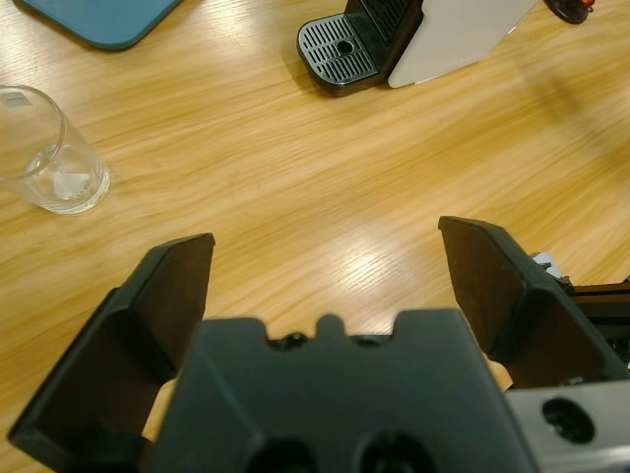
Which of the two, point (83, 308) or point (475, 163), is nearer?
point (83, 308)

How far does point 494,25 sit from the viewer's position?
0.33 m

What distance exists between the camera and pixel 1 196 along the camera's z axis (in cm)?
24.8

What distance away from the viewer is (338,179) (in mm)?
330

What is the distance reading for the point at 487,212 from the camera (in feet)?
1.23

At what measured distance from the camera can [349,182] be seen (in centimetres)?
33.3

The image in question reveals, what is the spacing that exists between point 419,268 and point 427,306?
1.76 inches

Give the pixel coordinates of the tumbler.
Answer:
(50,154)

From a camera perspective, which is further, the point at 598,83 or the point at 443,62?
the point at 598,83

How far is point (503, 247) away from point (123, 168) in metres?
0.32

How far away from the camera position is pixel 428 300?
334 mm

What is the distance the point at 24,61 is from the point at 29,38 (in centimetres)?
2.8

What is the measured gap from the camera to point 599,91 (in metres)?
0.47

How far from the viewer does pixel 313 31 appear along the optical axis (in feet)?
1.07

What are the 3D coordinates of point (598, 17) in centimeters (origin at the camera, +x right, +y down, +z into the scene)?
(52.6, -45.3, 51.8)

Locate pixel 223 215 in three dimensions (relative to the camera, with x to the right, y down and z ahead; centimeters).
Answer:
(-9.8, -4.0, 29.2)

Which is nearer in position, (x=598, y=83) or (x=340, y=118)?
(x=340, y=118)

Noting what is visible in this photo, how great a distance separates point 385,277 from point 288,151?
17.5cm
